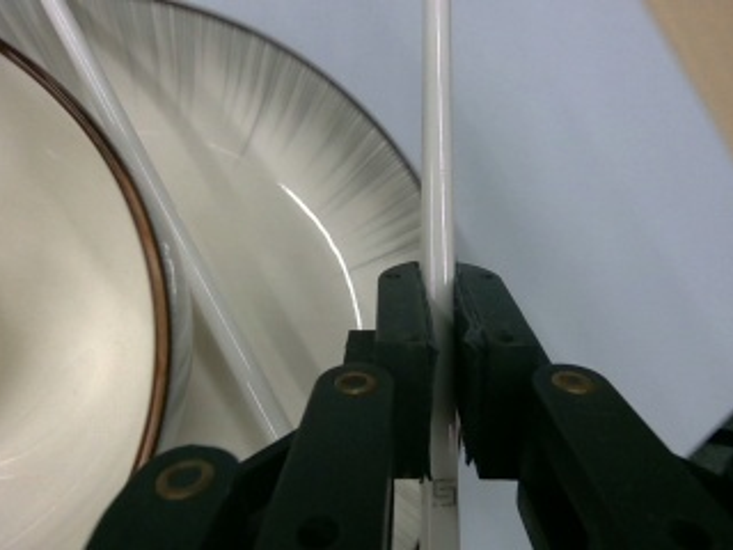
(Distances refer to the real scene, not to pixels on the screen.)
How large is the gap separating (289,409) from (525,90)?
0.440ft

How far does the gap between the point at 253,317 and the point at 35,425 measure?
0.189 ft

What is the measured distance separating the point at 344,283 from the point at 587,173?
99 mm

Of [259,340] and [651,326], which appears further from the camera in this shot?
[651,326]

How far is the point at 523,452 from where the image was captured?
2.87 inches

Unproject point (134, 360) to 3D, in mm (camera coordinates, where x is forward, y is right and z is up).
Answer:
(126, -57, -21)

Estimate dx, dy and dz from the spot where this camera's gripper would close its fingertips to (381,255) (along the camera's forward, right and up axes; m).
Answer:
(0.031, -0.010, 0.012)

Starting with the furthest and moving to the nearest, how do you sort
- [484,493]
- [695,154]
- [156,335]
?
1. [695,154]
2. [484,493]
3. [156,335]

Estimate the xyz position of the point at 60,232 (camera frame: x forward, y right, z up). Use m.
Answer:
(0.125, -0.074, 0.010)

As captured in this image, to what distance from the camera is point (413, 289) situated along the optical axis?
0.090m

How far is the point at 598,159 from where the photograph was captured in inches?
6.98

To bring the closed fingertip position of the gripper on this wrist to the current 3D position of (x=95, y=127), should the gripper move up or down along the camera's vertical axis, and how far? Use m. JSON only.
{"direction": "up", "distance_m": 0.030}

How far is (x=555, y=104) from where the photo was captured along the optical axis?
176 millimetres

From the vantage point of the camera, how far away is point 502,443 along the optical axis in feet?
0.242

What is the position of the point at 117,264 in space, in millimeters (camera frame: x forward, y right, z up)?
(124, -60, 3)

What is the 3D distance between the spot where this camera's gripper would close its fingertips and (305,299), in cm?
4.7

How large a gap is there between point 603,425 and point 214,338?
10.7cm

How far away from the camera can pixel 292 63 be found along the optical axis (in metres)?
0.130

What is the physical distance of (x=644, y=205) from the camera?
0.589 feet

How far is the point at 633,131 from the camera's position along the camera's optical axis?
181 millimetres

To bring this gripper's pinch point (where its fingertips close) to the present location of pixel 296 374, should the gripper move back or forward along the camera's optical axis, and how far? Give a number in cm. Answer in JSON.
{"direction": "forward", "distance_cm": 3.4}

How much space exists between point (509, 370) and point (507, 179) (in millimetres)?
114

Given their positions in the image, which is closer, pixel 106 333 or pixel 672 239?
pixel 106 333

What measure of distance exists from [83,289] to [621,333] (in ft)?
0.560

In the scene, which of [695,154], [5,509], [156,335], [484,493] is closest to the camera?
[156,335]

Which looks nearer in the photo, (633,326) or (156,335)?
(156,335)

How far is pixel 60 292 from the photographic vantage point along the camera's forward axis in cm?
12.7
